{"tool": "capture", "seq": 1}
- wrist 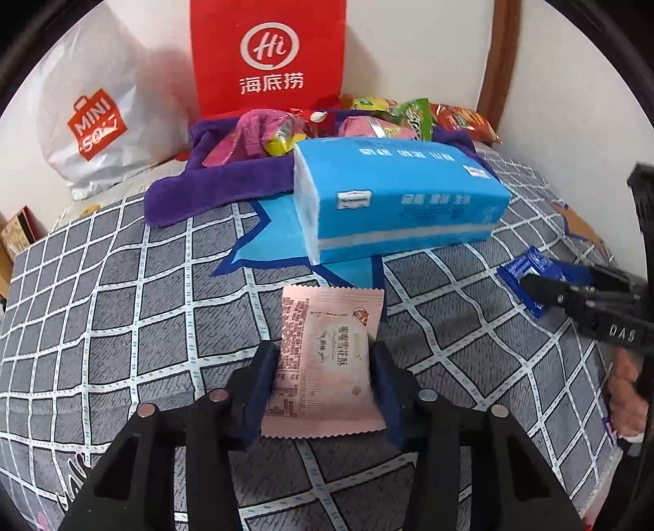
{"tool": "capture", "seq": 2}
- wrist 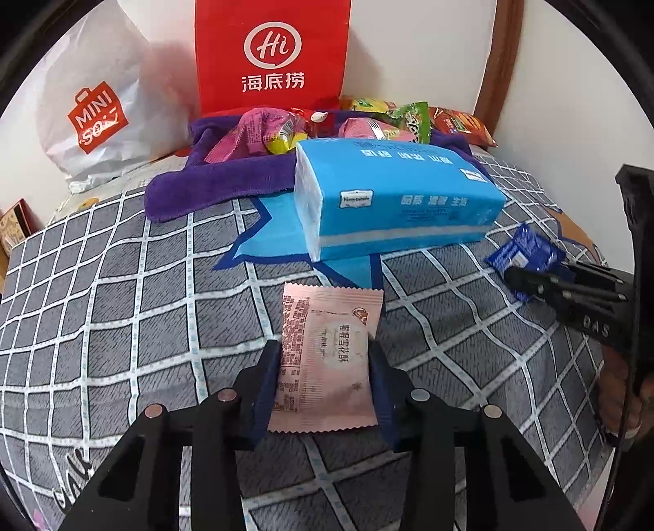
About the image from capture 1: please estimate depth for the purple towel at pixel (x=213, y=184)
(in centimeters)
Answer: approx. 18.3 cm
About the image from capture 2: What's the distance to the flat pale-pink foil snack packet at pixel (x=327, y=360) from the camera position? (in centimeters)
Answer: approx. 10.7 cm
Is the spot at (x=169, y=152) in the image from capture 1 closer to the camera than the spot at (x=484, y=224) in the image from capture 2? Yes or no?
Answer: no
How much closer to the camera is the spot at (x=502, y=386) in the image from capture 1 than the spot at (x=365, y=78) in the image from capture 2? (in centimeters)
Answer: 29.1 cm
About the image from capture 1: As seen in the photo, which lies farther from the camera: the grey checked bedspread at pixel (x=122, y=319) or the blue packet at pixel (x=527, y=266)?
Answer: the blue packet
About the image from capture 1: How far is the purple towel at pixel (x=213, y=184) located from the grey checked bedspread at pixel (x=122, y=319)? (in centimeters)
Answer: approx. 12.8 cm
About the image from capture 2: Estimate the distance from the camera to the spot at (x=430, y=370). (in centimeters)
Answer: approx. 11.9 cm
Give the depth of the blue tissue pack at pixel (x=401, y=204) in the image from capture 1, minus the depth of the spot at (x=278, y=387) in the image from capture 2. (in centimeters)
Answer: 3.3 cm
